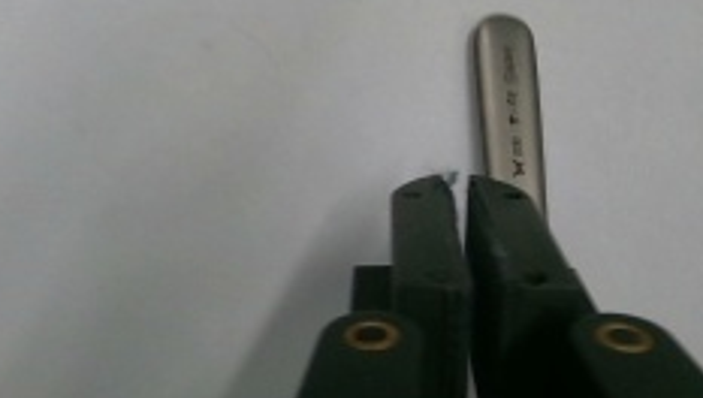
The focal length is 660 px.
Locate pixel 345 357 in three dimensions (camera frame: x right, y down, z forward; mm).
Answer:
(0, 16, 66)

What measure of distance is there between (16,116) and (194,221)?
41 mm

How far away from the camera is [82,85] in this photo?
0.440 ft

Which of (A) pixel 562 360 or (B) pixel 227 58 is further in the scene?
(B) pixel 227 58

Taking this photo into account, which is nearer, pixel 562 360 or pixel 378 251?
pixel 562 360

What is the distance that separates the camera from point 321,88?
13.6cm

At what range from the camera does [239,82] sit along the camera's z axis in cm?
13.6

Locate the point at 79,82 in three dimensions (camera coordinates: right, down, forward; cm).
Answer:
(-5.4, -2.3, 13.5)

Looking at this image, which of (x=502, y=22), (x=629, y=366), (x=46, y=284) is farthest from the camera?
(x=502, y=22)

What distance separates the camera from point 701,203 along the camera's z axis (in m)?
0.13

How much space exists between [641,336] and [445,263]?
2.3 cm

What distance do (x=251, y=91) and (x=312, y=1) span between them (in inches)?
1.02

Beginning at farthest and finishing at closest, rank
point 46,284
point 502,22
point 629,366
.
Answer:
point 502,22, point 46,284, point 629,366

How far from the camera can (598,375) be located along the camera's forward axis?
6.1 centimetres

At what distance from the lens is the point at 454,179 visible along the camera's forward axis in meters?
0.13

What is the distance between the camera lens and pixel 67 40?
0.452 ft

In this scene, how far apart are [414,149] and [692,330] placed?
0.06m

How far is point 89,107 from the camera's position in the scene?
13.3 cm

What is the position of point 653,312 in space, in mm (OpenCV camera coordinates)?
(58, 22, 121)

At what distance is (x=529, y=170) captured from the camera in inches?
5.07

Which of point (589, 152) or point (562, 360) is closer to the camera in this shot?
point (562, 360)

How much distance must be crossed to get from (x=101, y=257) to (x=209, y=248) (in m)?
0.02

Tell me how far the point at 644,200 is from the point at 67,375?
11.3 cm
